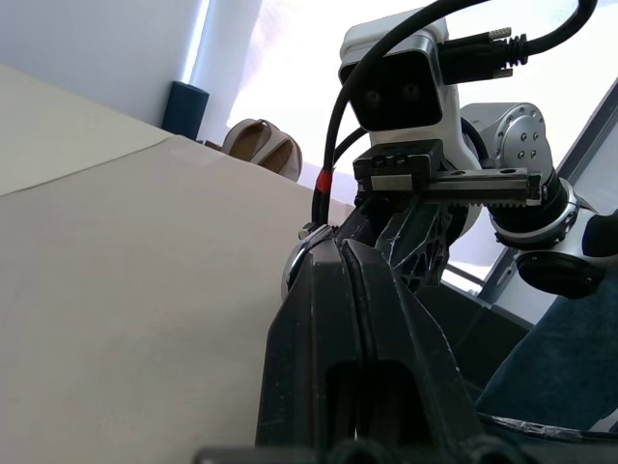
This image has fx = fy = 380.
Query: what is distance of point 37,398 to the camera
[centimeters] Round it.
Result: 19
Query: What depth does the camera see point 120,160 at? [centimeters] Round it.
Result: 49
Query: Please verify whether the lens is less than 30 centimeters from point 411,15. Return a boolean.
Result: true
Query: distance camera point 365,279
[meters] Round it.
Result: 0.07
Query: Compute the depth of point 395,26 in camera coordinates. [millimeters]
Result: 151
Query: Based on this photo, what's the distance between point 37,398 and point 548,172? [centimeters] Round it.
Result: 35
